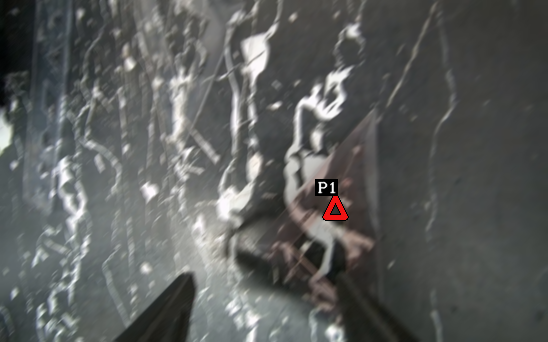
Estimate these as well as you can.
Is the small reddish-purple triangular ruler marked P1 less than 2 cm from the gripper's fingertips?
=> no
